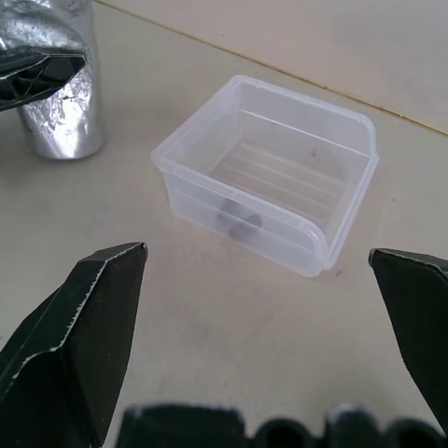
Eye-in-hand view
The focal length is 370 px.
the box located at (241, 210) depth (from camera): 19.9 centimetres
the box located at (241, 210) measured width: 11.7 centimetres
